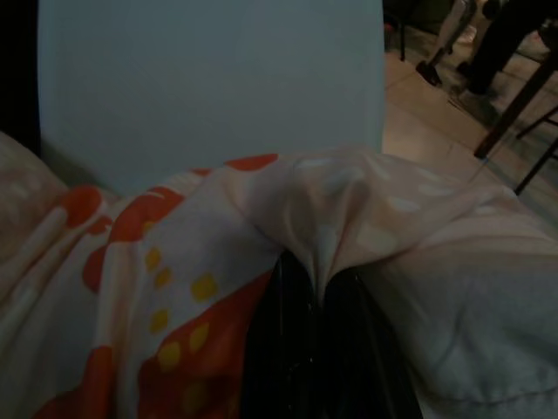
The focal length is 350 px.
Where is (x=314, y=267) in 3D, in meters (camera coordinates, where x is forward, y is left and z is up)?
(0.088, -0.008, -0.016)

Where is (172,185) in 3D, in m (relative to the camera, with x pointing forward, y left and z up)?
(0.170, 0.052, 0.009)

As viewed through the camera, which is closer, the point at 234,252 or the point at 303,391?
the point at 303,391

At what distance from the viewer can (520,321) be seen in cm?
7.9

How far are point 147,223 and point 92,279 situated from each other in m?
0.028

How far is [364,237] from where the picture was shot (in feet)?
0.308

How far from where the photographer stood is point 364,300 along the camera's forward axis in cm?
8.0

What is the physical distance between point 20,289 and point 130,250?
0.058 metres

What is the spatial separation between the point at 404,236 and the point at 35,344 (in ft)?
0.426

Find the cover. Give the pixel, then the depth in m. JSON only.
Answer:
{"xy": [331, 219], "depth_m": 0.096}

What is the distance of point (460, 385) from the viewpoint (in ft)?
0.272

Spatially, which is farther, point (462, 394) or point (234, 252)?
point (234, 252)

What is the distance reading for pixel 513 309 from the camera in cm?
8.0

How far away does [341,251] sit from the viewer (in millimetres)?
90

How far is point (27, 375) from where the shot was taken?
117mm

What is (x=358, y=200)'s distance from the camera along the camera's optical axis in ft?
0.331

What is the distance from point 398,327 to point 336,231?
1.13 inches

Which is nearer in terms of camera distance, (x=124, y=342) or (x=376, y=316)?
(x=376, y=316)
